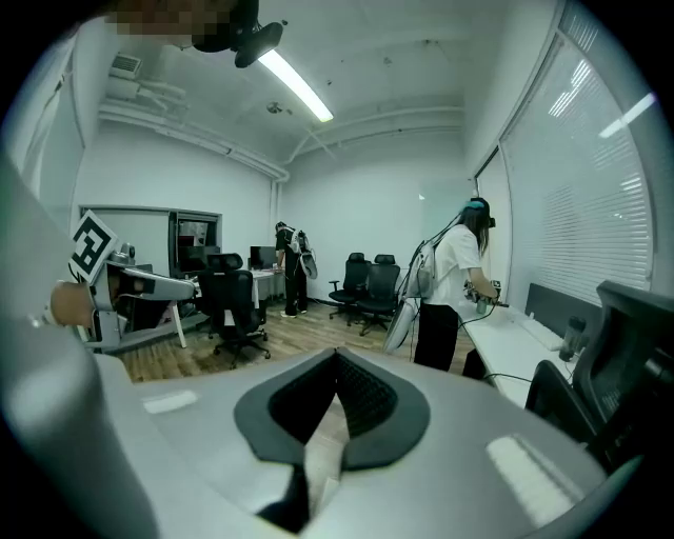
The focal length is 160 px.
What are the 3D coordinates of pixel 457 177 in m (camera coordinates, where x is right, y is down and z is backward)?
(1.948, -1.512, -1.977)

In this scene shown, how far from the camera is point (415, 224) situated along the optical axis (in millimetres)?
2402

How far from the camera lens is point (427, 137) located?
210.8 centimetres

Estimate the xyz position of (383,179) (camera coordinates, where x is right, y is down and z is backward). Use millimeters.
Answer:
(849, -1645, -2560)

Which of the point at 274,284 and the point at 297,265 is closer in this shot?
the point at 297,265

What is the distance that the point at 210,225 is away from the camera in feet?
7.698

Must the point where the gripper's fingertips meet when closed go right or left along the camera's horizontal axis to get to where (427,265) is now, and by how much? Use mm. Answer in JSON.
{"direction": "right", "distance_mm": 605}

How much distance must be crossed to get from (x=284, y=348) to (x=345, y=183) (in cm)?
298.1

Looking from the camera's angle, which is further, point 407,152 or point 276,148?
point 276,148

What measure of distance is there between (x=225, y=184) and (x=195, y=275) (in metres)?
1.658

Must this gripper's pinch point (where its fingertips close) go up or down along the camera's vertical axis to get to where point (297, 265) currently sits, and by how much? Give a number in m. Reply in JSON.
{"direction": "up", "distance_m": 0.147}

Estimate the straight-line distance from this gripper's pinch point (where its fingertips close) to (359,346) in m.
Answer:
2.010

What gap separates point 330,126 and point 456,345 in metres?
3.959

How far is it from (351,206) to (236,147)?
2256mm

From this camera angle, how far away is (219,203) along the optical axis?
2.281m

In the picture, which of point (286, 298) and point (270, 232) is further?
point (270, 232)

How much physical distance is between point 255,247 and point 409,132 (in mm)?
3583

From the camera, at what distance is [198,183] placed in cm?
187.0

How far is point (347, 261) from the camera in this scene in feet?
9.747

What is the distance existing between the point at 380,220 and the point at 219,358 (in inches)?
120.89

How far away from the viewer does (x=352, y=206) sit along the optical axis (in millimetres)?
2866

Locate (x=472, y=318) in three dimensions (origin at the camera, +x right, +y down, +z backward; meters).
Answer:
(0.939, 0.326, -0.882)

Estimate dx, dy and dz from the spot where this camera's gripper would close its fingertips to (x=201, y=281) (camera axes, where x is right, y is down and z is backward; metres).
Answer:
(-1.215, 0.041, -1.088)

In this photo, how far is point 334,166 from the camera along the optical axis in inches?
115.47

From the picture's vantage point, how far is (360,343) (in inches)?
76.85
